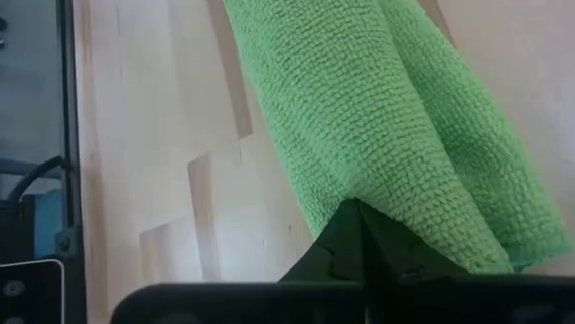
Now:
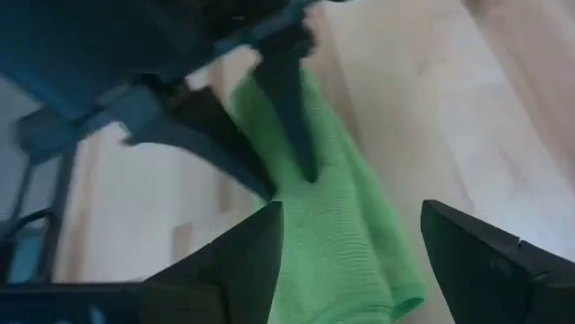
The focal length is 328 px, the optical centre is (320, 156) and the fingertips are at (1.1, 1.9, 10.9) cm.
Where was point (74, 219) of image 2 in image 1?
[86, 162]
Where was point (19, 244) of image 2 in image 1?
[38, 197]
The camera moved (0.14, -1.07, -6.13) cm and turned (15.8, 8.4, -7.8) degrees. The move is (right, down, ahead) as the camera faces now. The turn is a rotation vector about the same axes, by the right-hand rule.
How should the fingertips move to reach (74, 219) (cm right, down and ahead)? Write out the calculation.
In image 1: (86, 162)
Lens distortion: small
Corrected for the turn = (86, 162) rotated by (-15.8, -8.4, 7.8) degrees = (-10, 220)
Disparity in x = -10 − 74 = -84 px
Pixels from centre = -10 − 320 = -330 px
Depth = (focal length × move right − pixels from centre × move ahead) ÷ disparity = (328 × 0.14 − (-330) × (-6.13)) ÷ (-84) = (45.92 − 2022.9) ÷ (-84) = -1976.98 ÷ (-84) = 23.5 cm
Right of the camera ≈ -17.9 cm
Down from the camera ≈ 4.6 cm
Offset = (right, down, depth) − fingertips = (-17.9, 4.6, 23.5) − (1.1, 1.9, 10.9) = (-19.0, 2.7, 12.6) cm
Between the fingers? no
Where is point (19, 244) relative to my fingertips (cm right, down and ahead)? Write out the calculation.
In image 1: (38, 197)
Lens distortion: small
Corrected for the turn = (38, 197) rotated by (-15.8, -8.4, 7.8) degrees = (-93, 256)
Disparity in x = -93 − 19 = -112 px
Pixels from centre = -93 − 320 = -413 px
Depth = (focal length × move right − pixels from centre × move ahead) ÷ disparity = (328 × 0.14 − (-413) × (-6.13)) ÷ (-112) = (45.92 − 2531.69) ÷ (-112) = -2485.77 ÷ (-112) = 22.2 cm
Right of the camera ≈ -20.7 cm
Down from the camera ≈ 6.0 cm
Offset = (right, down, depth) − fingertips = (-20.7, 6.0, 22.2) − (1.1, 1.9, 10.9) = (-21.8, 4.1, 11.3) cm
Between the fingers? no
